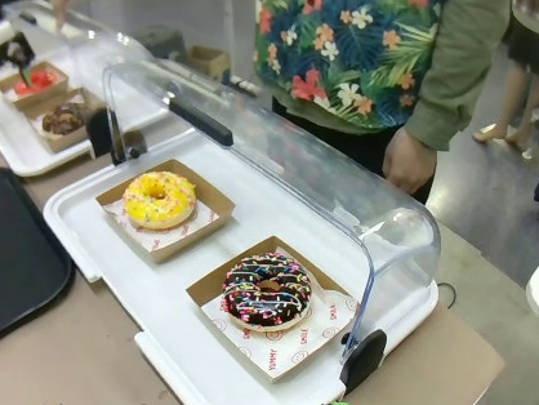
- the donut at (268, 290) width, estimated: 3.5 inches.
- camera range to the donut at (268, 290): 18.8 inches.
